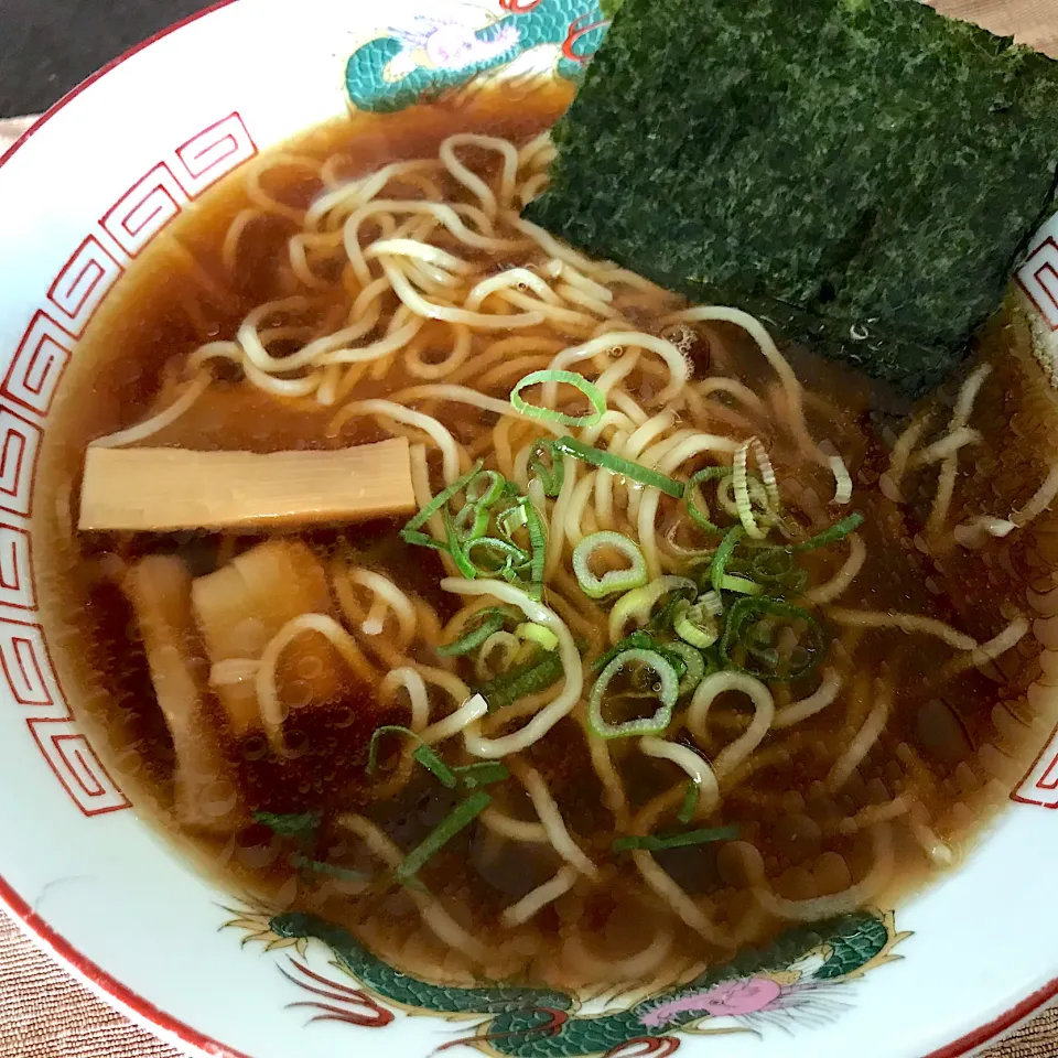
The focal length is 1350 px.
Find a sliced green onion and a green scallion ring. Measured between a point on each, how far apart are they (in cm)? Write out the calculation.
Sliced green onion: at (619, 466), depth ≈ 23.6 cm
Green scallion ring: at (759, 649), depth ≈ 22.7 cm
Offset in the image plane ≈ 3.9 cm
Depth offset = 23.6 − 22.7 = 0.9 cm
Straight-line distance = √(offset in the image plane² + depth offset²) = √(3.9² + 0.9²) = 4.0 cm
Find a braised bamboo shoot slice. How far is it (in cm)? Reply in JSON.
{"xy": [245, 487], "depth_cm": 23.3}
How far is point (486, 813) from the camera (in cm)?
21.8
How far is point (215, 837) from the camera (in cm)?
21.2
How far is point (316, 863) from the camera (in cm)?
21.3
